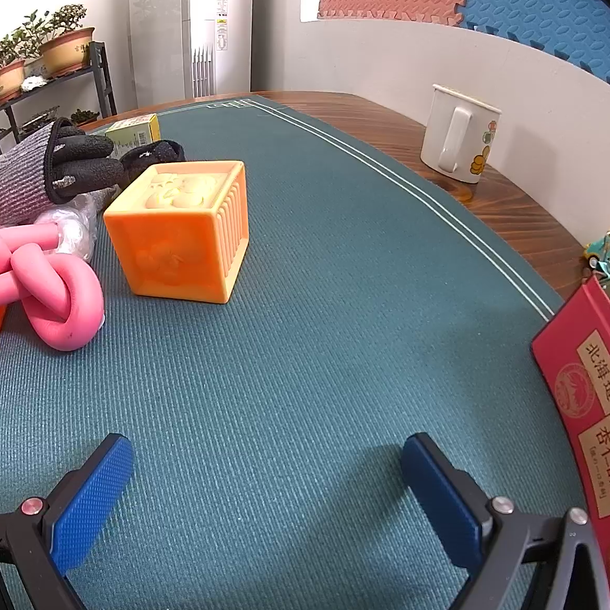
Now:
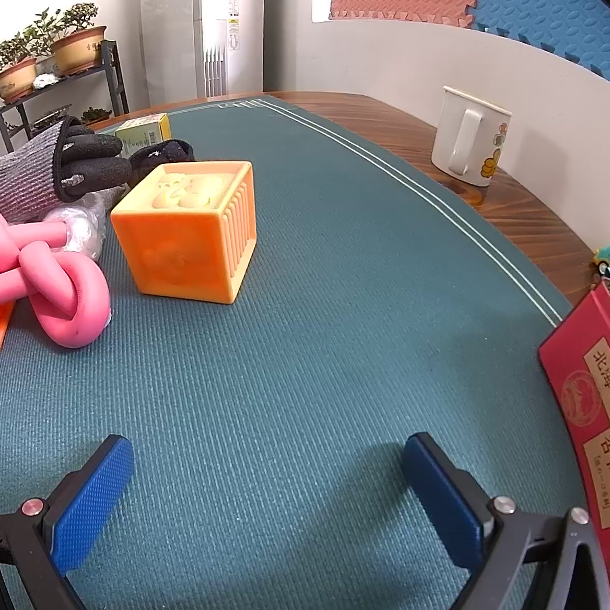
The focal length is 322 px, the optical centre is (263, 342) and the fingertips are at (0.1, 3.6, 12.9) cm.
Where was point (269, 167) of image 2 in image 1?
[260, 167]
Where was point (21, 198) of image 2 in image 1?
[12, 200]
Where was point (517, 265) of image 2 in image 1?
[508, 260]
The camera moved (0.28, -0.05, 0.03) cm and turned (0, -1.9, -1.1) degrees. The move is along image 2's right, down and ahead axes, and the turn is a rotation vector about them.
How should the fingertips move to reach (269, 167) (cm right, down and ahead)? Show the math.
Same point in image 1: (260, 167)
Lens distortion: too large to triangulate
Depth by eye ≈ 23.5 cm
Right of the camera ≈ 0.5 cm
Down from the camera ≈ -14.3 cm
From the fingertips = (right, down, depth) - fingertips = (0.5, -14.3, 23.5) - (0.1, 3.6, 12.9) = (0.4, -17.9, 10.6) cm
Between the fingers? no
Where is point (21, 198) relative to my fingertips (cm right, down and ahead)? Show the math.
Same point in image 1: (12, 200)
Lens distortion: too large to triangulate
Depth by eye ≈ 13.7 cm
Right of the camera ≈ -14.5 cm
Down from the camera ≈ -8.6 cm
From the fingertips = (right, down, depth) - fingertips = (-14.5, -8.6, 13.7) - (0.1, 3.6, 12.9) = (-14.6, -12.2, 0.8) cm
Between the fingers? no
